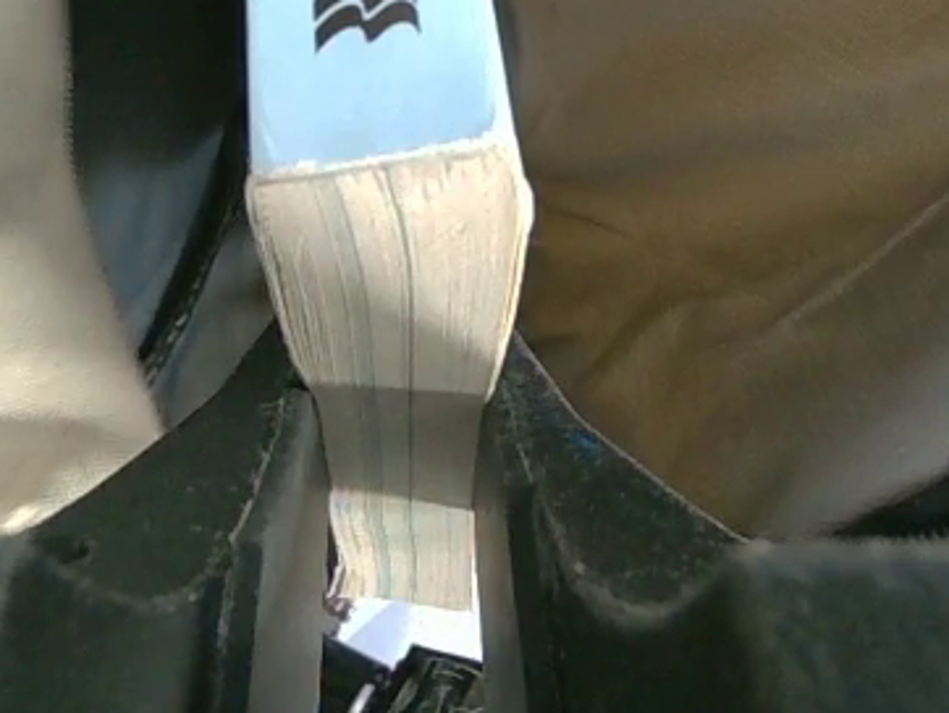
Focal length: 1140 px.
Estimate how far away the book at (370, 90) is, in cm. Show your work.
Actual span: about 2.1 cm
Endpoints: (248, 92), (508, 88)
Span in the image = sqrt((508 - 248)^2 + (92 - 88)^2) = 260 px
Depth = focal length * actual span / span in the image = 1140 * 2.1 / 260 = 9.2 cm
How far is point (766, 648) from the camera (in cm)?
3.1
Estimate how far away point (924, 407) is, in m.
0.163
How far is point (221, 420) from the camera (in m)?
0.103
